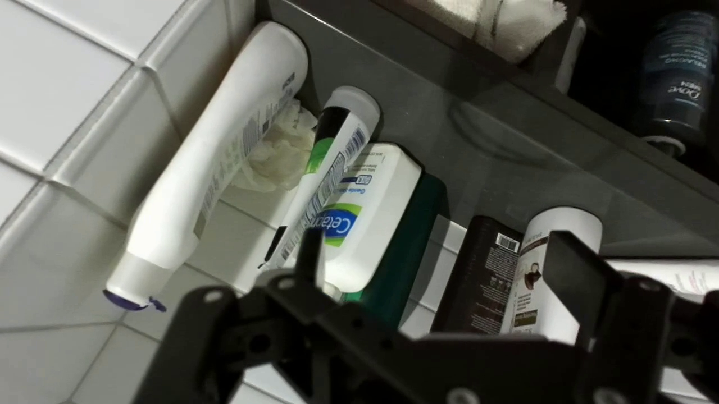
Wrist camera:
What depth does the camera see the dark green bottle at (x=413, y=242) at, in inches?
15.1in

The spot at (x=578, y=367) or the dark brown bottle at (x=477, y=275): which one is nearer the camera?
the spot at (x=578, y=367)

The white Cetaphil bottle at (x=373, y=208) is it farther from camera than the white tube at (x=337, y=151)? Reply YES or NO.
YES

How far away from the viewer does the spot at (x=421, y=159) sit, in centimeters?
39.5cm

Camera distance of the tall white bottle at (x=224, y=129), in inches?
10.5in

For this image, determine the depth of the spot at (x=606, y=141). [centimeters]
32.3cm

